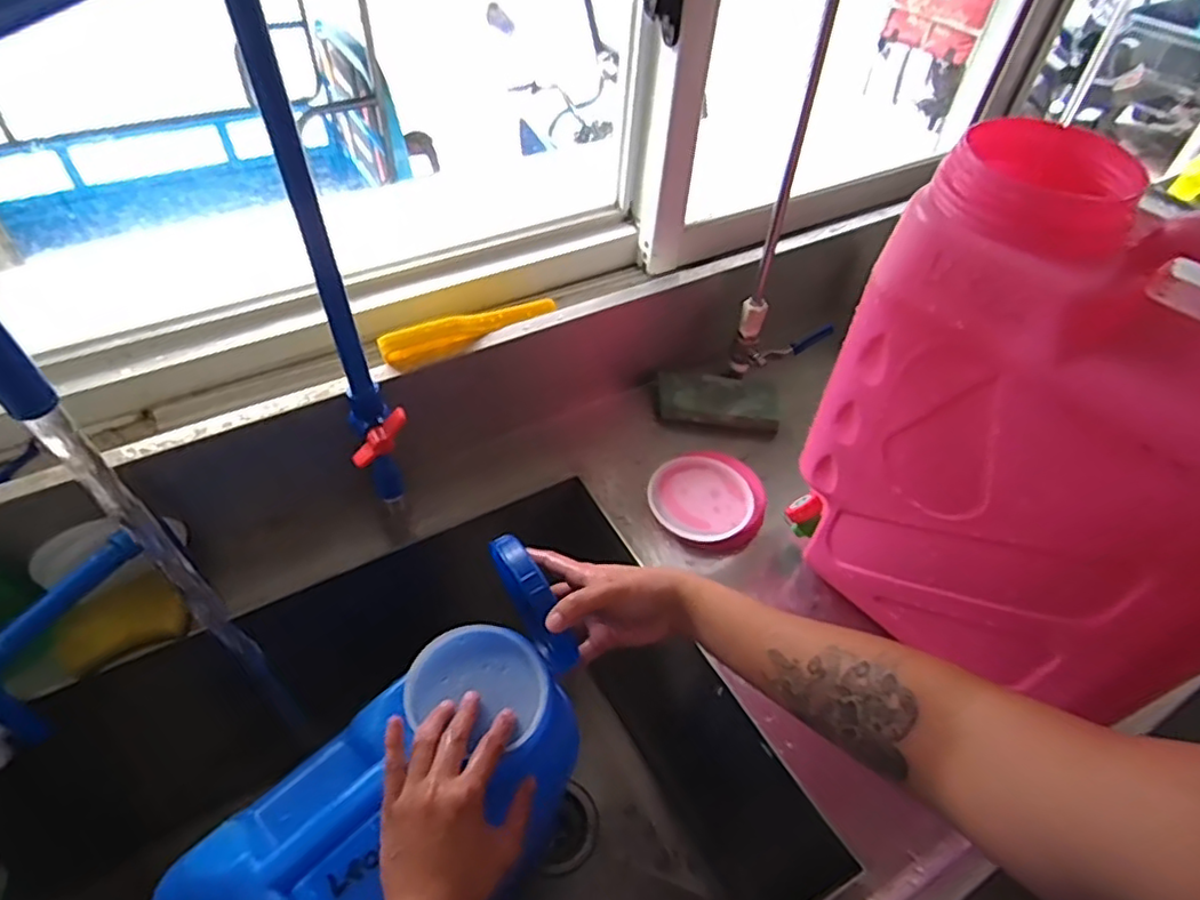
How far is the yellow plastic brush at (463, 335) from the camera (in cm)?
72.2
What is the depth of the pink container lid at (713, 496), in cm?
77.0
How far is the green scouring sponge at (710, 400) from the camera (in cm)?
87.5
